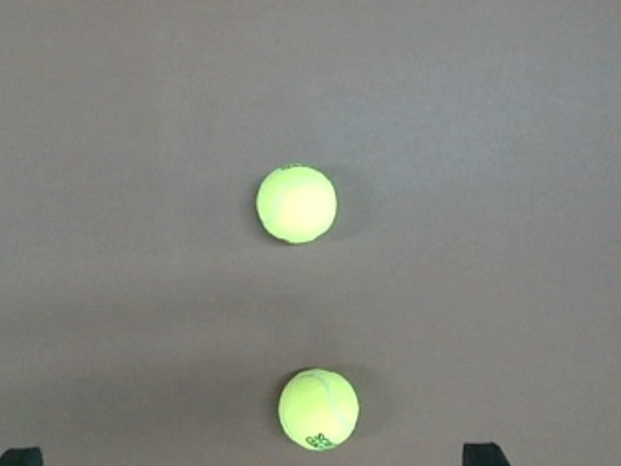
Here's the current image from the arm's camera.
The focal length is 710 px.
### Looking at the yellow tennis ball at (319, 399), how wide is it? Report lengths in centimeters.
approx. 6.6 centimeters

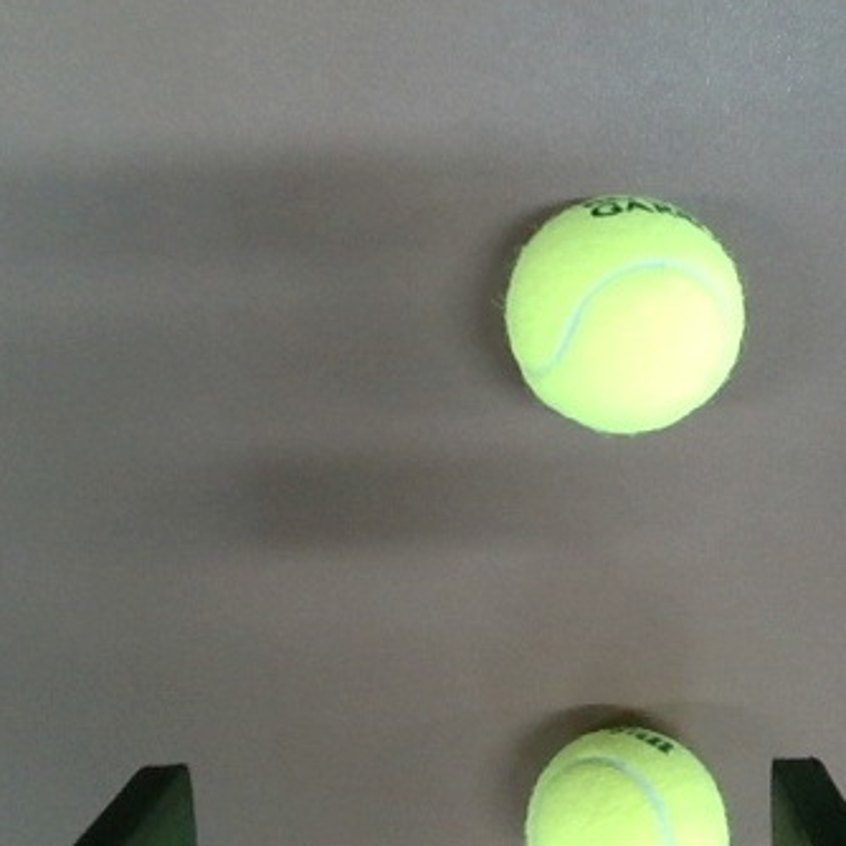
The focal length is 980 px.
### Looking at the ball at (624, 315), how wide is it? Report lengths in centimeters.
approx. 6.5 centimeters

